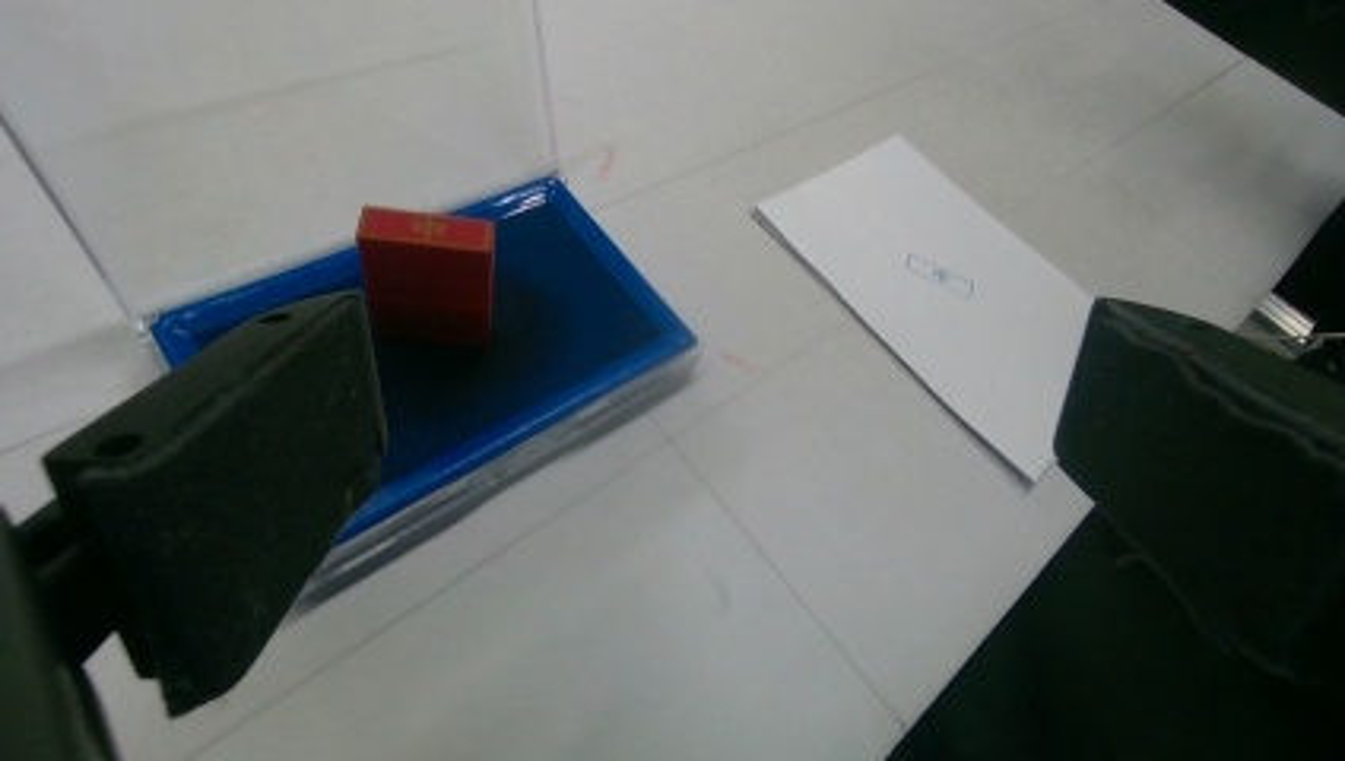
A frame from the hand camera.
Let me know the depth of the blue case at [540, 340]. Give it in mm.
211mm

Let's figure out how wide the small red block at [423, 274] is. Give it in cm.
3.3cm

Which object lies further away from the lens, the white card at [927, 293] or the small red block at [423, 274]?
The white card

